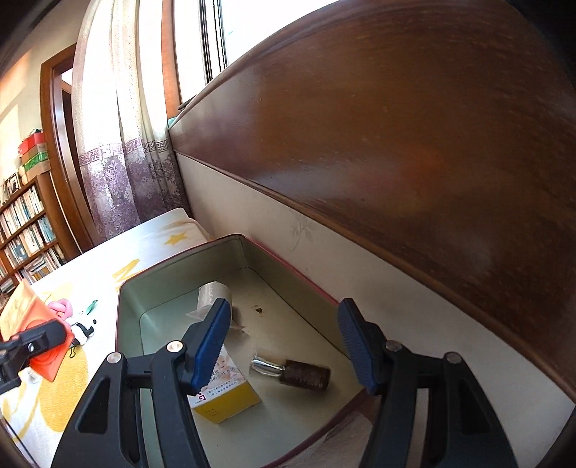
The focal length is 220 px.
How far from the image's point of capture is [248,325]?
0.220 m

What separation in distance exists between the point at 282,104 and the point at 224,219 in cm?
29.0

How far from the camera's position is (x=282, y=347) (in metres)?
0.192

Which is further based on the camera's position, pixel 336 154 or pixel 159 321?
pixel 159 321

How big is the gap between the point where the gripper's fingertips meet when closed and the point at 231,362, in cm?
5.9

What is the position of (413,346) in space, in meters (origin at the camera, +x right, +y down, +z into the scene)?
(0.073, 0.056, 0.099)

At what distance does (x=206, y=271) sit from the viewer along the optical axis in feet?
0.922

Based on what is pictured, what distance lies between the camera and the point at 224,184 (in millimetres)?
295

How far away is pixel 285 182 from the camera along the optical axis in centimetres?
13.8

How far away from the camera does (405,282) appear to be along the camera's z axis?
0.093 meters

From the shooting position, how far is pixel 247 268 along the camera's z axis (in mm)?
301

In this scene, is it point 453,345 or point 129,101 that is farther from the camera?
point 129,101

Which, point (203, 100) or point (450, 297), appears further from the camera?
point (203, 100)

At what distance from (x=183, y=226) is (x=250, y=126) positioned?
390 millimetres

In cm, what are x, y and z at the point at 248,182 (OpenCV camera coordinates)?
(-3.1, -5.7, 19.3)

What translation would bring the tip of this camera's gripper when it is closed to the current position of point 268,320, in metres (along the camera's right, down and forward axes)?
(-0.016, 0.043, 0.093)

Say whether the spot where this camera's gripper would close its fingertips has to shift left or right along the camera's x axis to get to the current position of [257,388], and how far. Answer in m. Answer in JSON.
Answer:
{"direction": "left", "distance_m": 0.022}

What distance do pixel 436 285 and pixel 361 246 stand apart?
0.041 metres

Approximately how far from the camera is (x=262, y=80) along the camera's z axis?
10.8 cm

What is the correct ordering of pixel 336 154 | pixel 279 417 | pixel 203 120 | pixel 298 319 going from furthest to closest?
pixel 203 120
pixel 298 319
pixel 279 417
pixel 336 154

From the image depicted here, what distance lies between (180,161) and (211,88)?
0.631 meters

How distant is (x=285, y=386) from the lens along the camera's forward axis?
156 millimetres

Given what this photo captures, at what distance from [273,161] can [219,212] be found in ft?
0.908

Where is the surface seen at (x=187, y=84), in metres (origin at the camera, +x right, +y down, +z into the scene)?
(-0.389, -0.654, 0.661)

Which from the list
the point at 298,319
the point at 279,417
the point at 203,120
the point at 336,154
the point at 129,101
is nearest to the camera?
the point at 336,154

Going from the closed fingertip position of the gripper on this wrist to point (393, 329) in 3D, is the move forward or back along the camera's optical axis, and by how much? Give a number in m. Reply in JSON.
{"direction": "back", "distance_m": 0.018}

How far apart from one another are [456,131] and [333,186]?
65 mm
